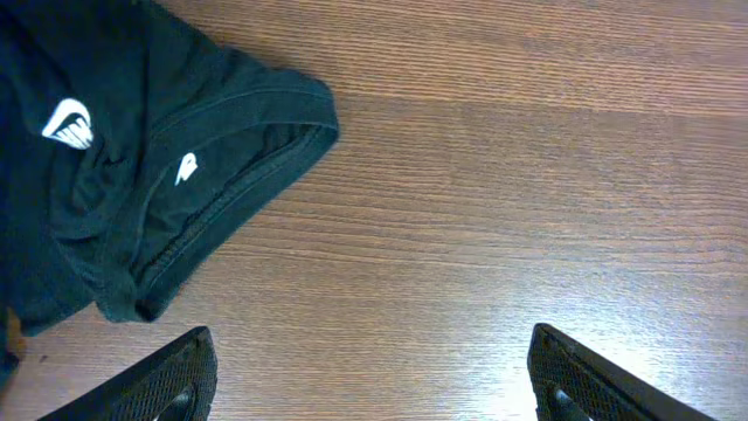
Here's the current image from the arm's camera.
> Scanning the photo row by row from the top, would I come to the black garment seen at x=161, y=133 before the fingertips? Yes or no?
Yes.
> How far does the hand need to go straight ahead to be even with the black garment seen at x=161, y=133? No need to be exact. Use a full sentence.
The fingertips would come level with the black garment seen at x=161, y=133 after a forward move of 5 inches.
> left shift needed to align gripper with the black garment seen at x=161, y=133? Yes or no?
yes
